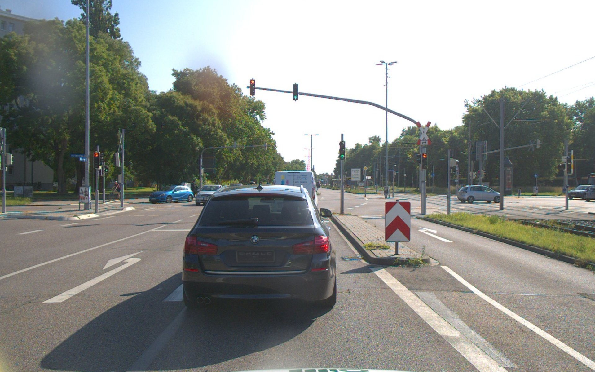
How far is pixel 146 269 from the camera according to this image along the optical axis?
354 inches

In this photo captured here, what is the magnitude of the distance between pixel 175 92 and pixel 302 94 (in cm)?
4507

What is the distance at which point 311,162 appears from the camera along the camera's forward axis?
7819 centimetres

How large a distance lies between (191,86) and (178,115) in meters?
7.81

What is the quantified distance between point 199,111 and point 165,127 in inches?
188

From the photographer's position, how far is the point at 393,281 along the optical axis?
7.86m

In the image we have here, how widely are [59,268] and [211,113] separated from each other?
52086 millimetres

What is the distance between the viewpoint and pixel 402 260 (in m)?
9.53

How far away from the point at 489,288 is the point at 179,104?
5358cm

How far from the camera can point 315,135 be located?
78.1 metres

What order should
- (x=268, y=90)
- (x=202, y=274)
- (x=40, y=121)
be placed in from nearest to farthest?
(x=202, y=274)
(x=268, y=90)
(x=40, y=121)

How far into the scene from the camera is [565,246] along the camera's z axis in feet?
38.6

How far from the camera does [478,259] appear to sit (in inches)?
401

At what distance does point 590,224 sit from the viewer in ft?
73.4

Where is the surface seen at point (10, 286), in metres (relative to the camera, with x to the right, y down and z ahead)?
(-4.44, 1.50, 7.61)

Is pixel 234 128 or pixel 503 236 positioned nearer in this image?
pixel 503 236

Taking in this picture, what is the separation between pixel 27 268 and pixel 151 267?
2.39 m

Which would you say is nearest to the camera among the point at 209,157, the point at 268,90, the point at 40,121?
the point at 268,90

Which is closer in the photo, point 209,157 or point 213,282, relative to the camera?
point 213,282

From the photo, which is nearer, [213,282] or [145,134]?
[213,282]

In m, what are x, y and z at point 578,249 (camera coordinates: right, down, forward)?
(6.29, 1.44, 11.38)

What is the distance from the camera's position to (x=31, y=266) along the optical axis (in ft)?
31.3

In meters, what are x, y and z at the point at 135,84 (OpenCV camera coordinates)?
(-17.89, -10.06, 53.81)
